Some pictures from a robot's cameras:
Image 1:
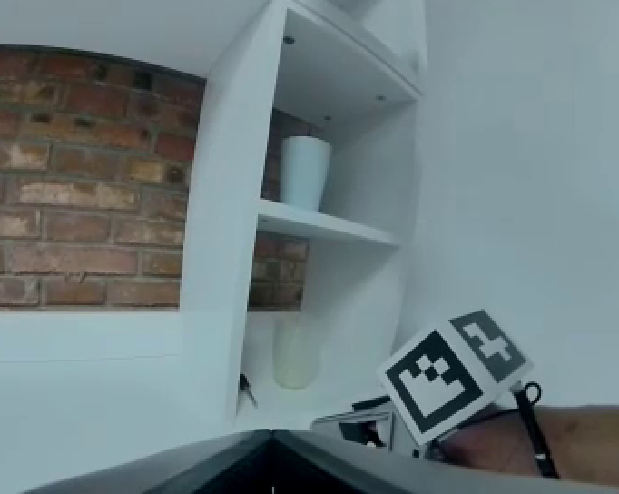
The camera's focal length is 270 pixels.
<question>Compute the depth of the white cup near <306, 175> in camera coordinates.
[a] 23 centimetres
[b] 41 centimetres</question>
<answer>b</answer>
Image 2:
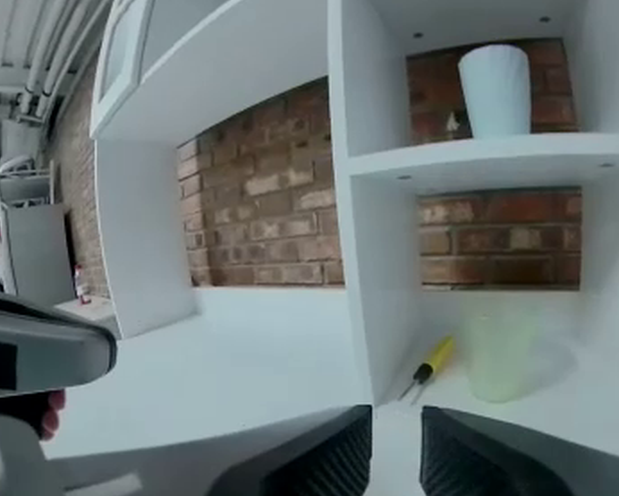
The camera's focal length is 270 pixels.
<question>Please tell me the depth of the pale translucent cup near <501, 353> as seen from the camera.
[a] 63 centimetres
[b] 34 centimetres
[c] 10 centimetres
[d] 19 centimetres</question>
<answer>d</answer>
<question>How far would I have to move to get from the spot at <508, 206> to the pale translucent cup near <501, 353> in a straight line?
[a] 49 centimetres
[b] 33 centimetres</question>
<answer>b</answer>
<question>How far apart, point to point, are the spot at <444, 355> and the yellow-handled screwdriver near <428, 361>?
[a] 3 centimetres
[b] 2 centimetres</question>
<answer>a</answer>
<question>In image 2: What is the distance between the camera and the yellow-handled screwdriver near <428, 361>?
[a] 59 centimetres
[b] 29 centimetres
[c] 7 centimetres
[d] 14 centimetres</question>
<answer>b</answer>
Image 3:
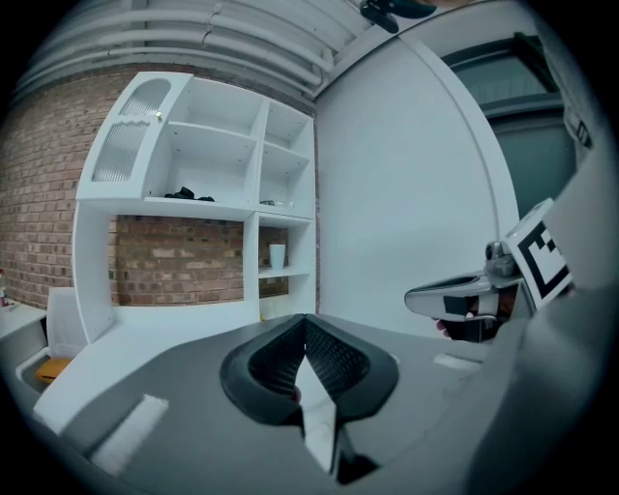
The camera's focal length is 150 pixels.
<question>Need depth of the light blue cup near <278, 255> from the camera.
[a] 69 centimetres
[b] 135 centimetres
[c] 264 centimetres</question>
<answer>a</answer>
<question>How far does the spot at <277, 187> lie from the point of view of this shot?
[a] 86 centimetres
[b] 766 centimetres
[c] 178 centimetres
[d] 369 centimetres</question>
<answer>a</answer>
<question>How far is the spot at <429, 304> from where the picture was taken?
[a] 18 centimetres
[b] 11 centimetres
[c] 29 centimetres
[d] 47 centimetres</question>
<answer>b</answer>
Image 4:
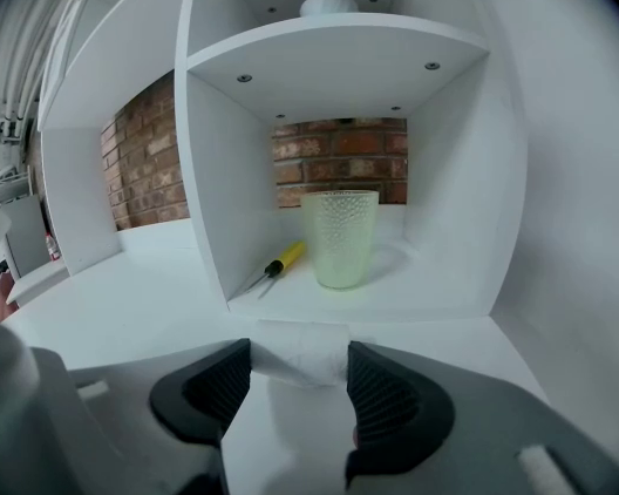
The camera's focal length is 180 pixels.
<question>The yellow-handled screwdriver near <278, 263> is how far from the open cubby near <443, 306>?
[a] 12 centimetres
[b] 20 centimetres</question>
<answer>b</answer>
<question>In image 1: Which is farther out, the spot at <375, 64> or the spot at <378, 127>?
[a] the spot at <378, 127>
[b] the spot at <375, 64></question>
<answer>a</answer>
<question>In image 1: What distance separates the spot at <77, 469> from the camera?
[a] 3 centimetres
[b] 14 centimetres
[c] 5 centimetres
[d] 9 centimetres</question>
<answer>b</answer>
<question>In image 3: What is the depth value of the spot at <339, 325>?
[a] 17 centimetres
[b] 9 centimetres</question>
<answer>b</answer>
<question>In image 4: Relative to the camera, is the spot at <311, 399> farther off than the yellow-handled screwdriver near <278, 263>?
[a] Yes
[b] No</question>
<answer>b</answer>
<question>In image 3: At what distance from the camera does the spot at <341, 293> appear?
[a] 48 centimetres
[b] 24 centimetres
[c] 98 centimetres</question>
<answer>c</answer>
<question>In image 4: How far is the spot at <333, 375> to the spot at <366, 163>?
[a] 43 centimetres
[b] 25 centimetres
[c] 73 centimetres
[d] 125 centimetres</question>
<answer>a</answer>
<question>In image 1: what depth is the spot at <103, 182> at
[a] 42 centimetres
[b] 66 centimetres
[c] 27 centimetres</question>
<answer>a</answer>
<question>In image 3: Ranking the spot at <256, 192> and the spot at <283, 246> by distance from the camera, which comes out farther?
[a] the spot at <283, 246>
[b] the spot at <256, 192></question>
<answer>a</answer>
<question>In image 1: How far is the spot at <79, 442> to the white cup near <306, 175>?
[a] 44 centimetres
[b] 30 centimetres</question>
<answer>a</answer>
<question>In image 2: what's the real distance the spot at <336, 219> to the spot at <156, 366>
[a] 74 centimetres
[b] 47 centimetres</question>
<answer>b</answer>
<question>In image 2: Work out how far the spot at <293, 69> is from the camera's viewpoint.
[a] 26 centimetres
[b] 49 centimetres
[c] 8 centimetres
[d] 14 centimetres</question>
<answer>b</answer>
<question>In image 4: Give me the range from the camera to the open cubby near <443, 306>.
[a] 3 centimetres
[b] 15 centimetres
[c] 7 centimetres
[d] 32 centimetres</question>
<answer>b</answer>
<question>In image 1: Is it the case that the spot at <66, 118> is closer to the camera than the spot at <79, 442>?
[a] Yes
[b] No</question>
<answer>b</answer>
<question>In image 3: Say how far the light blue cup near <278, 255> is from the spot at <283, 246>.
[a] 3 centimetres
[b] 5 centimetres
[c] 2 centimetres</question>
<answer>b</answer>
